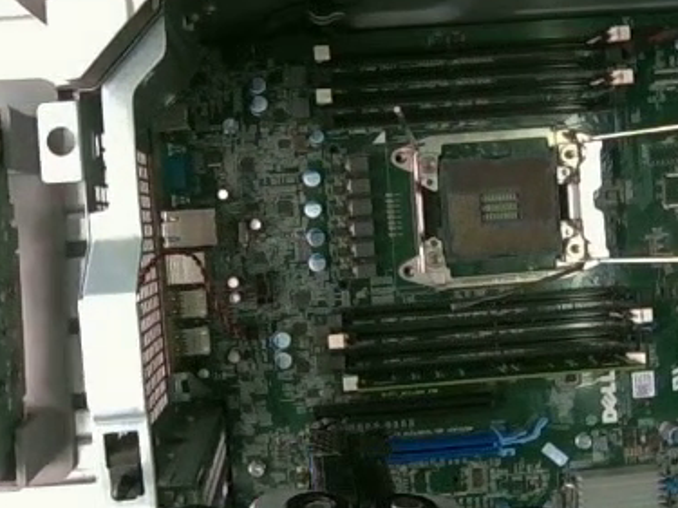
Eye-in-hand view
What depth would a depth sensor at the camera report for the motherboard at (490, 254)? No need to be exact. Close to 36 cm.
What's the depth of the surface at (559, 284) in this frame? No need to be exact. Maybe 36 cm.
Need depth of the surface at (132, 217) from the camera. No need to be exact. 21 cm from the camera.
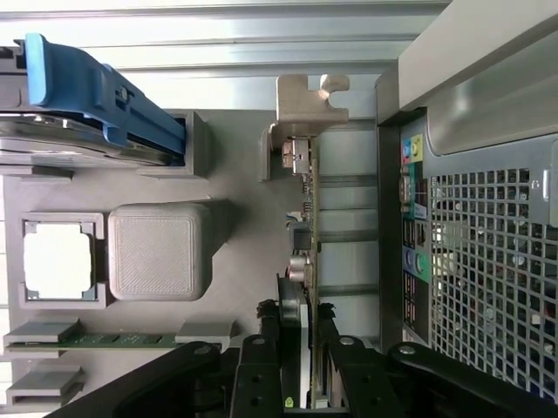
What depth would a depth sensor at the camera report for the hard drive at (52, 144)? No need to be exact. Close to 11 cm.
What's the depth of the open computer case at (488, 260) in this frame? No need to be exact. Maybe 14 cm.
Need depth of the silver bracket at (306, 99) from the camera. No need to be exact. 12 cm from the camera.
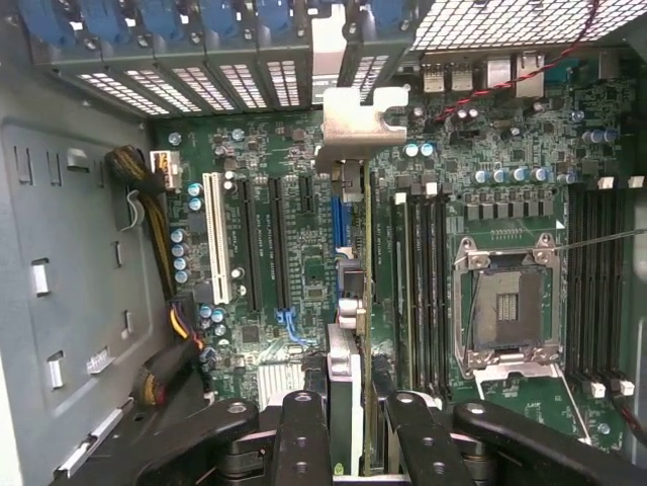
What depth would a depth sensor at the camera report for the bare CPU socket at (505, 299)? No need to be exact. Close to 28 cm.
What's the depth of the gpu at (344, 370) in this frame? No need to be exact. Maybe 13 cm.
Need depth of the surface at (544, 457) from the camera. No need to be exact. 8 cm from the camera.
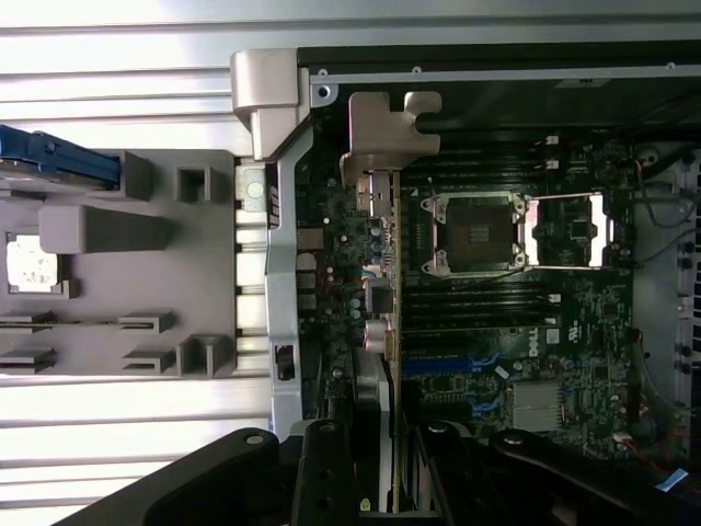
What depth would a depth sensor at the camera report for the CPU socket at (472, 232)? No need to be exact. Close to 38 cm.
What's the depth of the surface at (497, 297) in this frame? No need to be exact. Maybe 38 cm.
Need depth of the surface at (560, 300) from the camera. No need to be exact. 38 cm from the camera.
